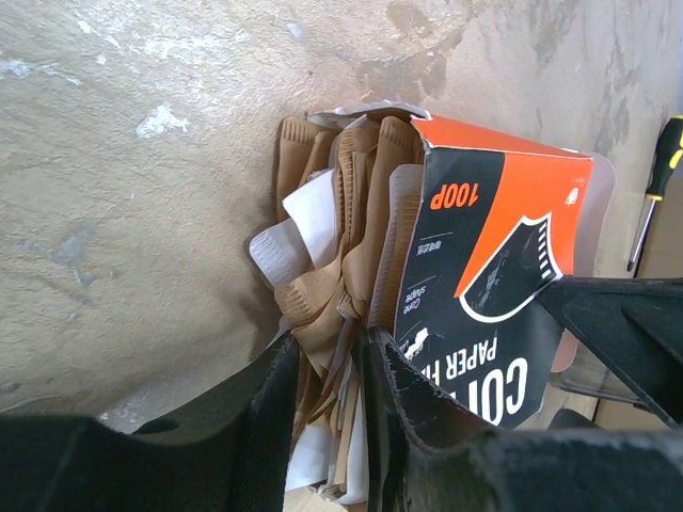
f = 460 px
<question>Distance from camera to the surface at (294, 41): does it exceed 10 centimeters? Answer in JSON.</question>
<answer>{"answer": true}</answer>
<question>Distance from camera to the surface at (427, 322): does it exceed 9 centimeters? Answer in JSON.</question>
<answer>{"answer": true}</answer>
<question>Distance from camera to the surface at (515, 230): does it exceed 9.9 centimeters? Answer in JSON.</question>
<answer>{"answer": true}</answer>
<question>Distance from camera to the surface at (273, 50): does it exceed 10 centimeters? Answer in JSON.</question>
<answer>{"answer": true}</answer>
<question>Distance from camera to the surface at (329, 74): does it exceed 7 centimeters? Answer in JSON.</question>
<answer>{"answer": true}</answer>
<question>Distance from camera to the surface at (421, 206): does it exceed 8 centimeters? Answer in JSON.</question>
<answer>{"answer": true}</answer>
